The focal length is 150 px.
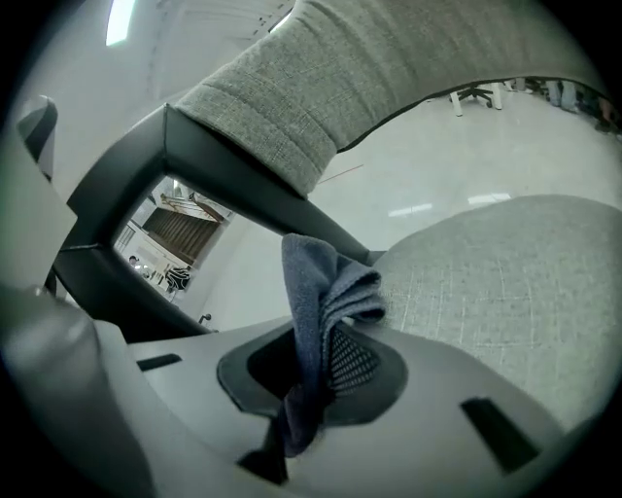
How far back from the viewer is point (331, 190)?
4.463 feet

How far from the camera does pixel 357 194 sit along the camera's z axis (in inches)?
42.74

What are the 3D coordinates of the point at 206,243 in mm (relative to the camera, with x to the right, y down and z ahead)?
(-2714, -21, 3146)

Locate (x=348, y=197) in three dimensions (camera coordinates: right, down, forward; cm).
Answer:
(26.0, -37.1, 112.1)

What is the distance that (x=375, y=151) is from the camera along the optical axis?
1315mm

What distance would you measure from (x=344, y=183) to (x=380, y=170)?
1.134ft

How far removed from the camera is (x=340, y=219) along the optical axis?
3.356 feet

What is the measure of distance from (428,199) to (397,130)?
1307 millimetres

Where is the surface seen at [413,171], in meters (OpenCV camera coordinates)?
(0.675, -0.503, 0.840)

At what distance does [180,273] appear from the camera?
1859 mm

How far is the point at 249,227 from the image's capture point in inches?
88.50

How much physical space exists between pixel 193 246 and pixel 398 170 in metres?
4.341

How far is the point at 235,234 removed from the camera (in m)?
2.104

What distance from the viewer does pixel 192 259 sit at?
2871 millimetres

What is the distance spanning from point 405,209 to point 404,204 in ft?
0.143

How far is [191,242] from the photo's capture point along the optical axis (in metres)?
3.177
